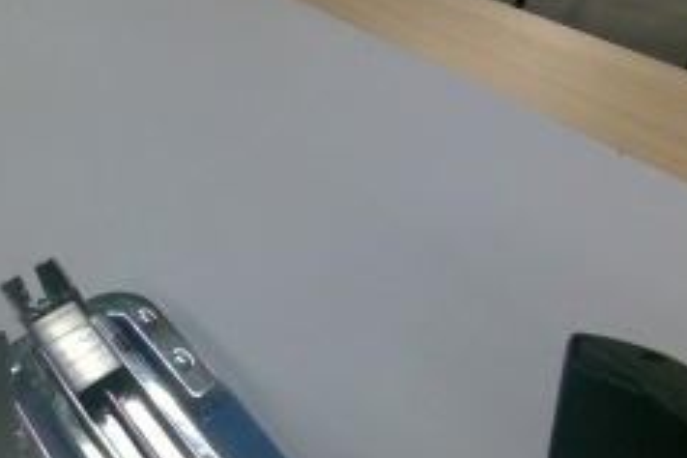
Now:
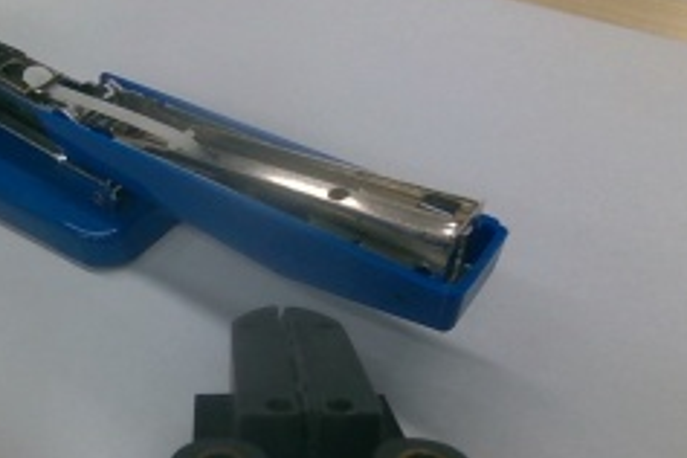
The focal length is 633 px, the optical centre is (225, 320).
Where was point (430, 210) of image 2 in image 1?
moved
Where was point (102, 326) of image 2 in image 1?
out of view
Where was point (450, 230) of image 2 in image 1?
moved
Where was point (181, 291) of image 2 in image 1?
out of view
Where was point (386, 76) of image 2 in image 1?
out of view
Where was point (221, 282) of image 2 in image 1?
out of view
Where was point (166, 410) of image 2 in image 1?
out of view
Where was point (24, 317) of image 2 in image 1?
out of view
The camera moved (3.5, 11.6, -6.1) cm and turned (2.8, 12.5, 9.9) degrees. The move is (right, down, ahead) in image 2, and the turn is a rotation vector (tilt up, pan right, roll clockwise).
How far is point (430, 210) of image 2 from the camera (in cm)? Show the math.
Match in image 1: it moved, so can't triangulate
Depth: about 12.0 cm
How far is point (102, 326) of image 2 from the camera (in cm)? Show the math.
Match in image 1: out of view, so can't triangulate
Depth: about 15.5 cm
